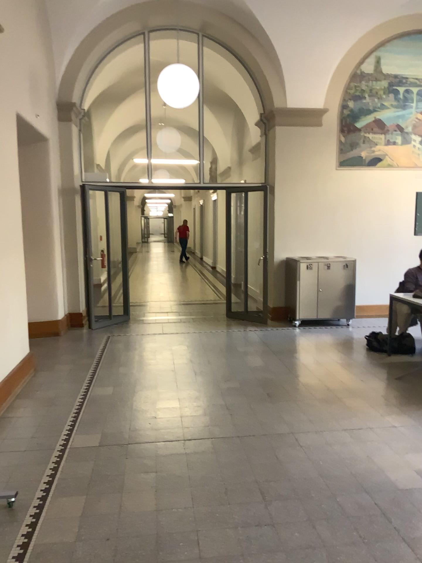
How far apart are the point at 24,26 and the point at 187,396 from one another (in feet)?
12.7

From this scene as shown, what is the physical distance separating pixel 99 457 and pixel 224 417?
105cm

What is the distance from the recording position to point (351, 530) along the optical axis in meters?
2.36

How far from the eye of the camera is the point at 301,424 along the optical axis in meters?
3.57

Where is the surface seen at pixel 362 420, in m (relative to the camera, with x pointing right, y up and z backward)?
(1.19, -1.13, -3.63)

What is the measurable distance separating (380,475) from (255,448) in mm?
813

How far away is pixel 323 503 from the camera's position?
2568 millimetres

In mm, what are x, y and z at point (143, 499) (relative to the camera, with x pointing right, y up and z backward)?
(-380, -1266, -2633)

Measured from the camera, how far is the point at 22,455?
3.13 metres

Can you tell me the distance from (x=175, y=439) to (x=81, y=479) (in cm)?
74

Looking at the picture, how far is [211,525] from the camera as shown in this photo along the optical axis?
2.40 m

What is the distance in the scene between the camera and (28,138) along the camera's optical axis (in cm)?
475

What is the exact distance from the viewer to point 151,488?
274 centimetres

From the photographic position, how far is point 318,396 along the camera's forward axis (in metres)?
4.13

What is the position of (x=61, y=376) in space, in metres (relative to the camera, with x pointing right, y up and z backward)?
(-1.48, -1.01, -4.65)

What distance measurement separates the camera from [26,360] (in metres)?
4.53
